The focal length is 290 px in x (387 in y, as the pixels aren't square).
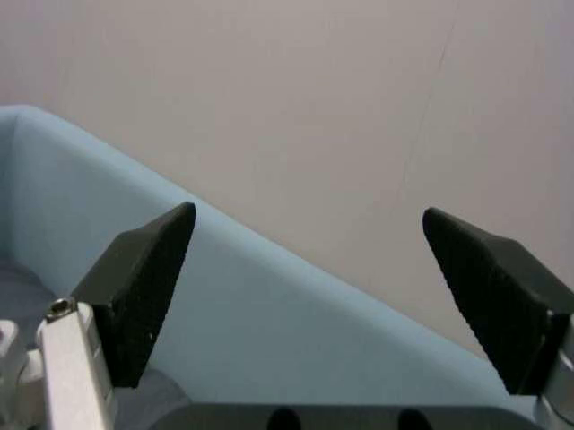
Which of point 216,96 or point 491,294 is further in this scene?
point 216,96

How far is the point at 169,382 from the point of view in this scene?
1.368 ft

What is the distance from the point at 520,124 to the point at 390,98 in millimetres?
186

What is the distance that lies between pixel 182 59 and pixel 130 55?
0.116 metres

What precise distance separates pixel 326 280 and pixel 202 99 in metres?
0.342

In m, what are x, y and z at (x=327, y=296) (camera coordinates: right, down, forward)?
(0.055, 0.077, 0.369)

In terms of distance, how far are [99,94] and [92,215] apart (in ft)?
0.783

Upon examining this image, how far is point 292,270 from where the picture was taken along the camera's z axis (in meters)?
0.383

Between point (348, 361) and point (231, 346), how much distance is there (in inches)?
6.12

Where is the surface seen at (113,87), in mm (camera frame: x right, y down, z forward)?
(-345, -195, 578)

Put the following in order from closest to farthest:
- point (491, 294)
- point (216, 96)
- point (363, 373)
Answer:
point (491, 294)
point (363, 373)
point (216, 96)

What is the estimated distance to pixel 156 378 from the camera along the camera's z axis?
42.2 centimetres

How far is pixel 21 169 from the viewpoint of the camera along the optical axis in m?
0.491

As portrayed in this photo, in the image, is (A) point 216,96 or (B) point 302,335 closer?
(B) point 302,335

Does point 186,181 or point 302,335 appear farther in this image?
point 186,181

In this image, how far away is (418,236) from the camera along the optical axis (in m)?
0.449

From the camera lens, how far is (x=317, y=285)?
14.72 inches

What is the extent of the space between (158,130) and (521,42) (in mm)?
609

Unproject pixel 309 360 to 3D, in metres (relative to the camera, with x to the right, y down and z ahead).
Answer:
(0.032, 0.138, 0.369)

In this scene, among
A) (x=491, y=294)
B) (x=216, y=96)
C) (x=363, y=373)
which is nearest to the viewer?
(x=491, y=294)

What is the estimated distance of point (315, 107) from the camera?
489mm

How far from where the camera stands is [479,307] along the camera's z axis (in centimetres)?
9.3

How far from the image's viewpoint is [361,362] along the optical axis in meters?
0.355
